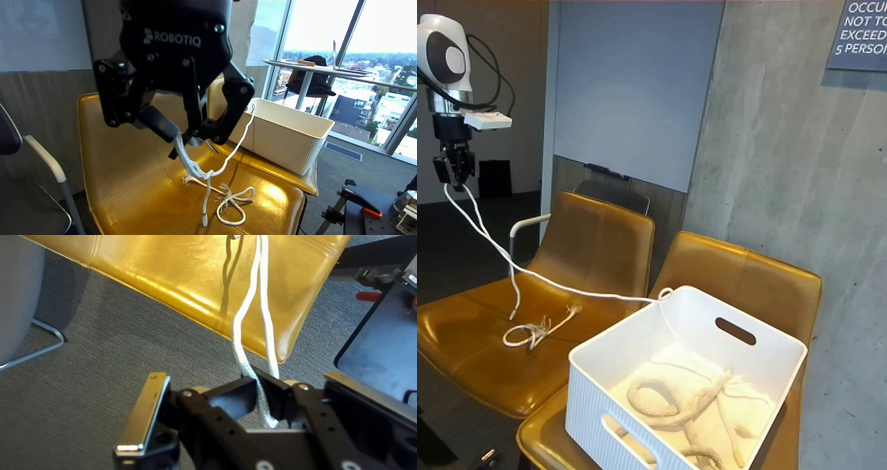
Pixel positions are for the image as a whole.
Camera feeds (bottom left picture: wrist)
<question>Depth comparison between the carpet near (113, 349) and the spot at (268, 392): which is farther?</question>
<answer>The carpet near (113, 349)</answer>
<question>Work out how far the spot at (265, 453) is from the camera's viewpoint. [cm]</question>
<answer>7.7 centimeters</answer>
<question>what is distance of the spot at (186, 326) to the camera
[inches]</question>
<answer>50.8 inches</answer>
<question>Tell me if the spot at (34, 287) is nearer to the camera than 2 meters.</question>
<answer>Yes</answer>
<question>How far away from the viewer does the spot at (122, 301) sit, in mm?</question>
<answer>1262 millimeters</answer>
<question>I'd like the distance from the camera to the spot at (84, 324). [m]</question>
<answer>1.296 meters</answer>
